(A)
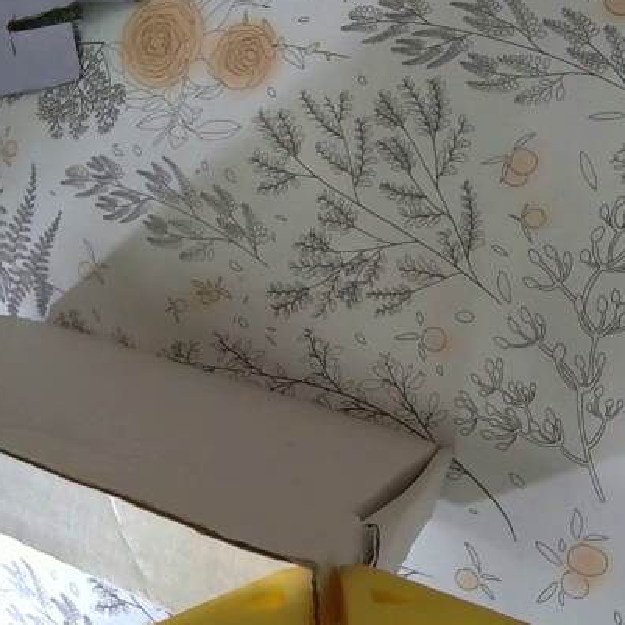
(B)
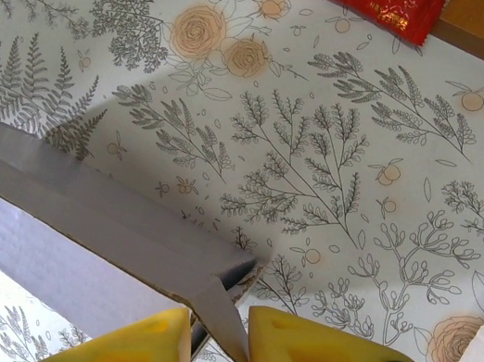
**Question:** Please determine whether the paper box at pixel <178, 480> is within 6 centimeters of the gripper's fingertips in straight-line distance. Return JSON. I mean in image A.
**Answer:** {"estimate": true}

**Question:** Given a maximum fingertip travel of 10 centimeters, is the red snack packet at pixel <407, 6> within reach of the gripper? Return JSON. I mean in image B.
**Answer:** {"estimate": false}

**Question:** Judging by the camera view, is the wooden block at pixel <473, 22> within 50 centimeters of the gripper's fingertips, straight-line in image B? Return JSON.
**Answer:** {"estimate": true}

